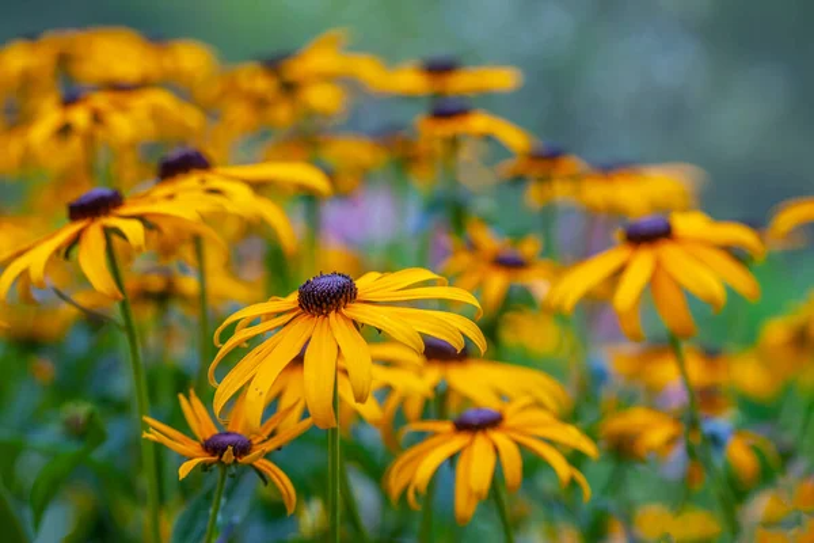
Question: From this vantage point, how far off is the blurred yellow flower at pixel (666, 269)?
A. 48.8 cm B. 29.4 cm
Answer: A. 48.8 cm

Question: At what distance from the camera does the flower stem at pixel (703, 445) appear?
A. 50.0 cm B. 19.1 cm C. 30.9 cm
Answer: A. 50.0 cm

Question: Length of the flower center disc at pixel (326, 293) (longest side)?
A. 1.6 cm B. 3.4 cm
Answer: A. 1.6 cm

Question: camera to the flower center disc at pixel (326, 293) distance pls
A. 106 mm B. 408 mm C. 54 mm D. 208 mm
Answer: B. 408 mm

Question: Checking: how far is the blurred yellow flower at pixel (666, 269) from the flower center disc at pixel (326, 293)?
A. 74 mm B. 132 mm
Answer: B. 132 mm

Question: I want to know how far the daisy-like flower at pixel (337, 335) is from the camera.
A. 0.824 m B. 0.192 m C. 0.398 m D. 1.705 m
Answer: C. 0.398 m

